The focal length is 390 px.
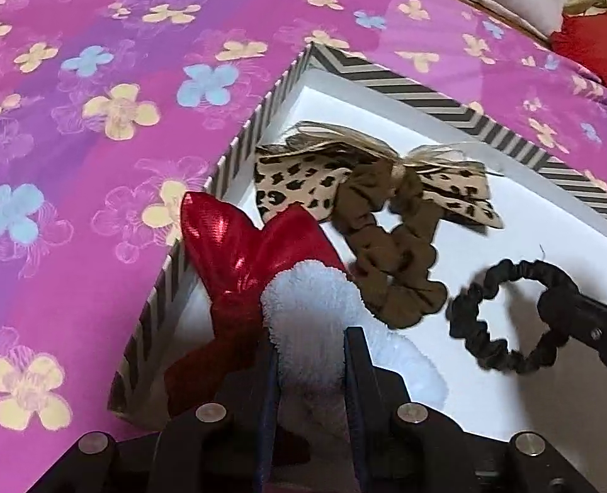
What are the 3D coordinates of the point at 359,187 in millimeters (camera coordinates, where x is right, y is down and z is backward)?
(26, -27, -179)

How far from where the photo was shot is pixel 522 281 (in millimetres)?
209

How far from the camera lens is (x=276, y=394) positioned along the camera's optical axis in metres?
0.099

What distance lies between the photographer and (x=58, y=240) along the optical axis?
15.9cm

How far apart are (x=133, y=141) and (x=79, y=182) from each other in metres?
0.038

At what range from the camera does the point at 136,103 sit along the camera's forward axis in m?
0.198

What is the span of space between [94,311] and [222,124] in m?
0.128

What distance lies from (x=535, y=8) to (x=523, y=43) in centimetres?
28.9

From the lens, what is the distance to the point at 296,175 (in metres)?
0.187

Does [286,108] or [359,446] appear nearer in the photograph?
[359,446]

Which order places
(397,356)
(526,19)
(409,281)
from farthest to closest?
1. (526,19)
2. (409,281)
3. (397,356)

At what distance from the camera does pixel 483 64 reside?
31.8cm

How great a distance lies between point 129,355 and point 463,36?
0.440 metres

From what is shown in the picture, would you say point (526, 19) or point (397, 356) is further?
point (526, 19)

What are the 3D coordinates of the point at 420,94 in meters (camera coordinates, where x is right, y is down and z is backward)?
(0.075, -0.097, -0.227)

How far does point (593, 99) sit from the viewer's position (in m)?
0.409

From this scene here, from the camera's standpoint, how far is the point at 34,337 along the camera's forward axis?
0.135 meters

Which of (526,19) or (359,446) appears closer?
(359,446)

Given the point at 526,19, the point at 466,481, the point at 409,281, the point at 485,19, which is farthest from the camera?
the point at 526,19

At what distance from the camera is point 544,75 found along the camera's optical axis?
0.344 meters

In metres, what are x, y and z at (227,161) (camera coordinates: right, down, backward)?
(-0.032, -0.035, -0.157)

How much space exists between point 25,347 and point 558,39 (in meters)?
0.896

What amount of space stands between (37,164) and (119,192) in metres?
0.057
